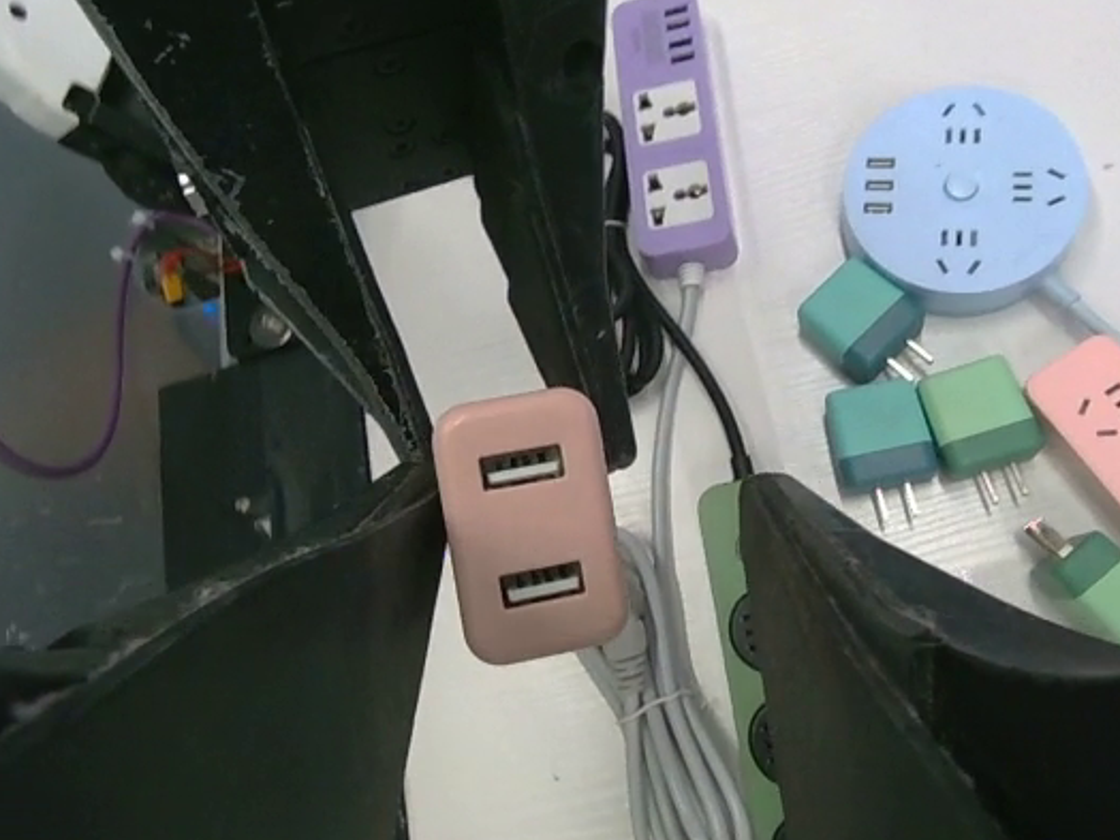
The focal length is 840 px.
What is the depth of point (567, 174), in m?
0.145
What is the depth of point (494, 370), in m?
0.459
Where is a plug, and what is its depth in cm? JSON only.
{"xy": [520, 456], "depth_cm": 12.8}
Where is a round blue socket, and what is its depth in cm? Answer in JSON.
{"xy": [967, 182], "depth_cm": 38.8}
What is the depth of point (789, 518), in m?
0.113
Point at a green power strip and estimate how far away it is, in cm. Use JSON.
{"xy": [721, 520], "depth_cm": 37.7}
